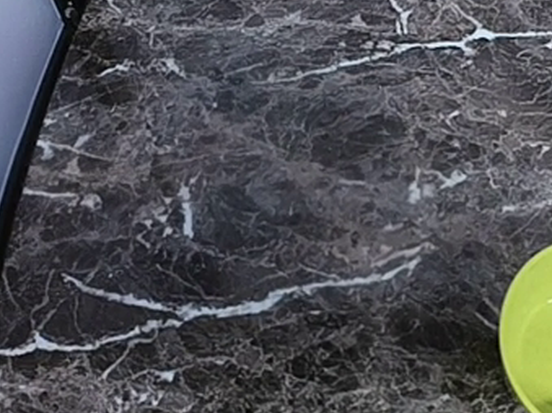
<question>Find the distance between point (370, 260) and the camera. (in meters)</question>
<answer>Point (370, 260) appears at a camera distance of 0.334m.</answer>
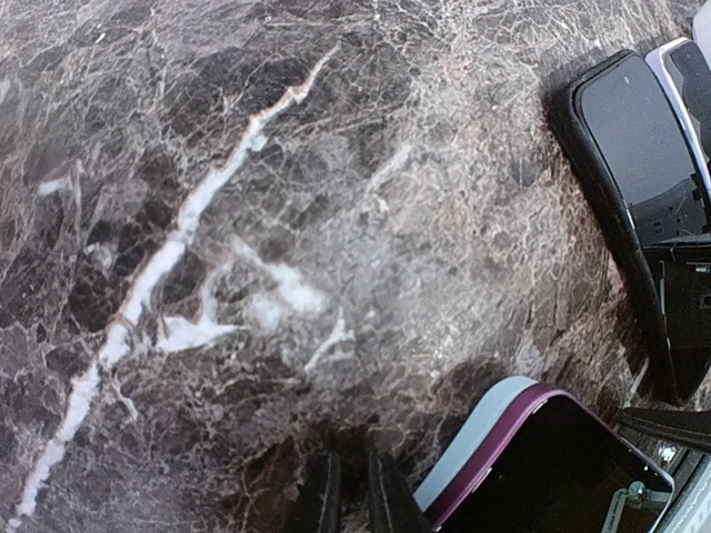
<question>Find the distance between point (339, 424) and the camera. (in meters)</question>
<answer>Point (339, 424) appears at a camera distance of 0.096m.</answer>
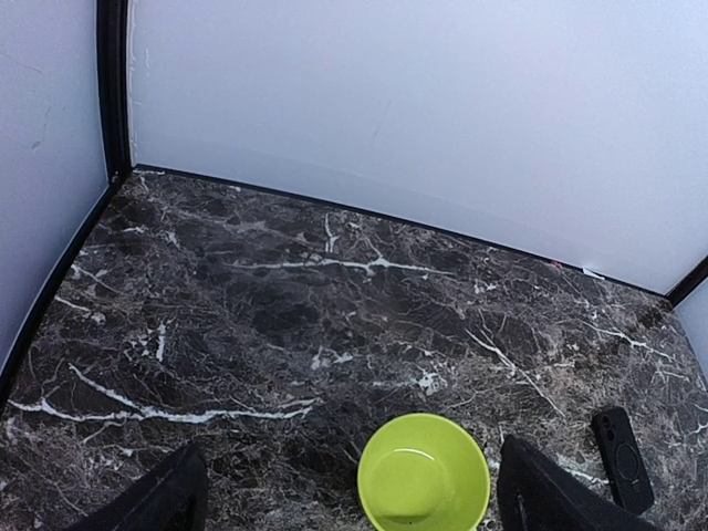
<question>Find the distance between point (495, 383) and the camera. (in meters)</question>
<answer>Point (495, 383) appears at a camera distance of 0.393m.</answer>
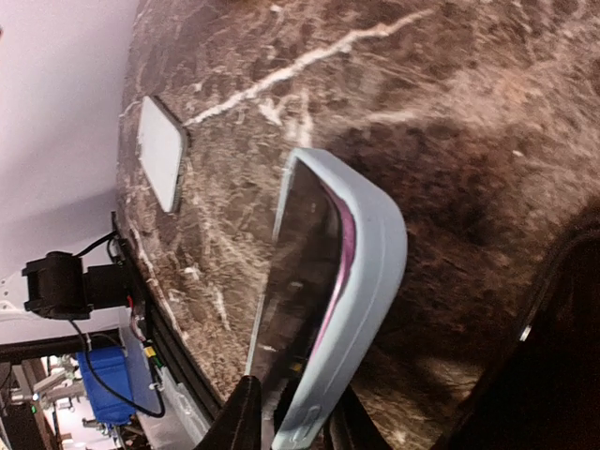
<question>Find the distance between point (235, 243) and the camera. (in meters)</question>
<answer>Point (235, 243) appears at a camera distance of 0.178m.</answer>
